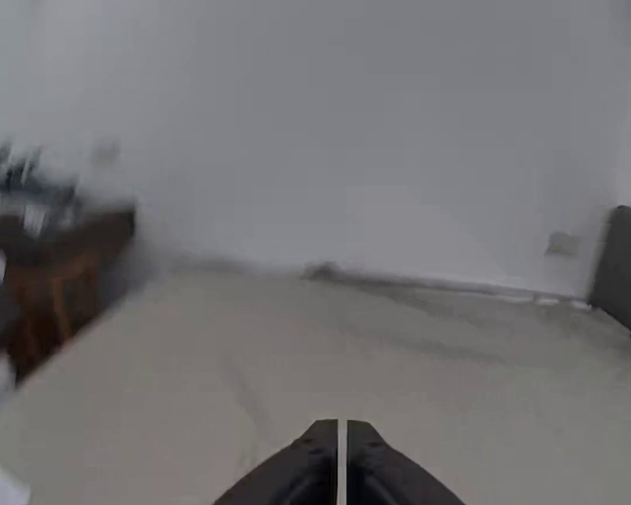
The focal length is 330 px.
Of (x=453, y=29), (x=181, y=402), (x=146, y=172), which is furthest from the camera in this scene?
(x=146, y=172)

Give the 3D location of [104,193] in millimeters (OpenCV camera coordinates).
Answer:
(-1066, -314, 1466)

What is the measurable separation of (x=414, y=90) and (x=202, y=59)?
2.928ft

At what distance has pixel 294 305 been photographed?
3.811 feet

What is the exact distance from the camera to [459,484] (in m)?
0.459

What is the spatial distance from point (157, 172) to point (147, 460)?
125.4 centimetres

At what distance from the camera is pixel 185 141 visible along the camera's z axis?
1.354 m

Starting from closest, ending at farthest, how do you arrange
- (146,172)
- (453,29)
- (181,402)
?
(181,402) < (453,29) < (146,172)

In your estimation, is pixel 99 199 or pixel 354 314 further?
pixel 99 199

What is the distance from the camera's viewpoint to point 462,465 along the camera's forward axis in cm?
50.3

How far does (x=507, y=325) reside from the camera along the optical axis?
107.0 cm

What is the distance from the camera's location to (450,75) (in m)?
1.147

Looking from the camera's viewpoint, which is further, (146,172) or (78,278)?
(146,172)

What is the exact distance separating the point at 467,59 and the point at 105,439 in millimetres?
1654

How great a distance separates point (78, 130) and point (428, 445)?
1966 mm

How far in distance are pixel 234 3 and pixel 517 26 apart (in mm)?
1187

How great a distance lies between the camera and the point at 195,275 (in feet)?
4.512

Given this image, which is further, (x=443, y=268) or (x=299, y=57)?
(x=443, y=268)

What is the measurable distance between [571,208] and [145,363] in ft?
5.695

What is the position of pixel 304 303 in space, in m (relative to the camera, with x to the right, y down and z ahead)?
(-0.042, 0.183, 1.177)

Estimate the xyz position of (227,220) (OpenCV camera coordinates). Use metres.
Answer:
(-0.385, -0.142, 1.437)

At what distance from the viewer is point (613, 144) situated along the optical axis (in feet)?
3.561

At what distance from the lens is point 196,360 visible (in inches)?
31.85
